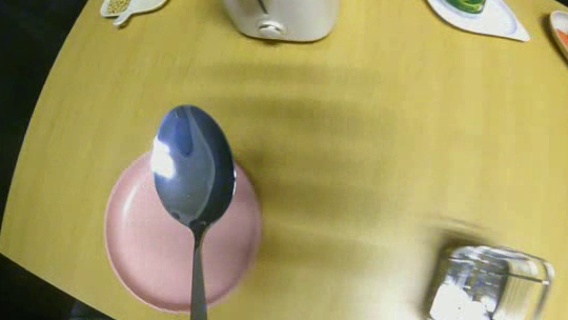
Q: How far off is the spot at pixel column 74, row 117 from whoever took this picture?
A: That's 0.512 m.
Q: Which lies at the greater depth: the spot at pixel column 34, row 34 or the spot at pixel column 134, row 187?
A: The more distant is the spot at pixel column 34, row 34.
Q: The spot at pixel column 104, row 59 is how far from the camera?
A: Maybe 0.532 m.
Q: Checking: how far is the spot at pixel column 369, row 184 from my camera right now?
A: Approximately 0.358 m.
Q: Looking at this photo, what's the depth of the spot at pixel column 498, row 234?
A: I'd estimate 0.301 m.
